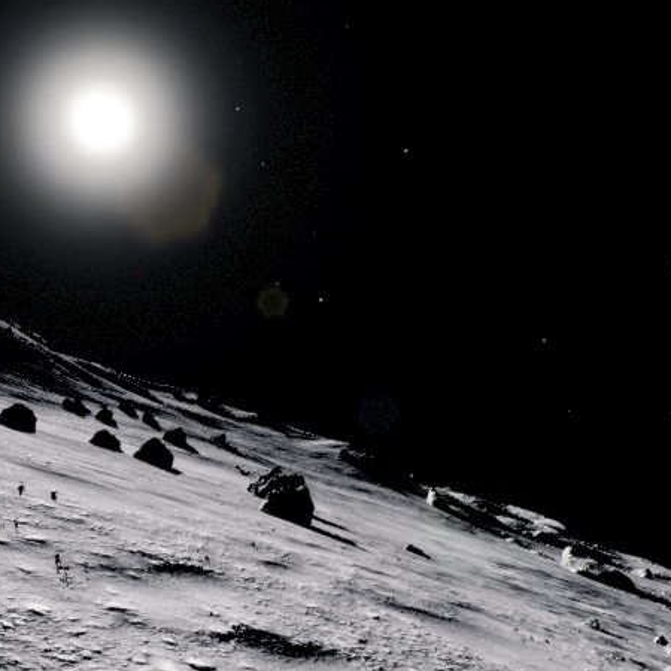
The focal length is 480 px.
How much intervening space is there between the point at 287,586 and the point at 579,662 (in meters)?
2.87

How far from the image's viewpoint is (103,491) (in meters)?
5.08

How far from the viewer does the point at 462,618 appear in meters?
4.59

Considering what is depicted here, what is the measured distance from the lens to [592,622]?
8528 millimetres

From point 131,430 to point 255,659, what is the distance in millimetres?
37613

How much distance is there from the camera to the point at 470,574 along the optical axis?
41.0 ft

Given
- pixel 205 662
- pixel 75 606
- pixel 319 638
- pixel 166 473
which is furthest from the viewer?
pixel 166 473

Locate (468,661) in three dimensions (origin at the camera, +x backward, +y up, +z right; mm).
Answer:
(-3057, -2138, 860)

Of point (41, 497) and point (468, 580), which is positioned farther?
point (468, 580)

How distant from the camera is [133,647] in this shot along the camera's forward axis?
1684mm

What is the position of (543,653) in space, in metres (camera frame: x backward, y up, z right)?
(-4.13, -2.80, 1.80)

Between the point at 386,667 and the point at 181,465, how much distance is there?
65.7ft

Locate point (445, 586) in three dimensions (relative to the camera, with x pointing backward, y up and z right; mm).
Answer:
(-7032, -3788, 1616)

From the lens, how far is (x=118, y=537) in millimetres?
3257

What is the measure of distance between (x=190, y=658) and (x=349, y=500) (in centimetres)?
3632

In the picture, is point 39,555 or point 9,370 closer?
point 39,555

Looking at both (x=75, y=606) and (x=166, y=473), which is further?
(x=166, y=473)

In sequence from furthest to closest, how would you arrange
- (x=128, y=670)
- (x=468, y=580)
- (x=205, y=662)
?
1. (x=468, y=580)
2. (x=205, y=662)
3. (x=128, y=670)

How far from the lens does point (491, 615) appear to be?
5536 mm

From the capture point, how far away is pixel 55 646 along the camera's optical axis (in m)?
1.51

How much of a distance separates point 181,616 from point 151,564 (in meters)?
0.83

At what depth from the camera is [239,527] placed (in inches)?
232

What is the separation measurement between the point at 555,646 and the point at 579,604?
14574 mm
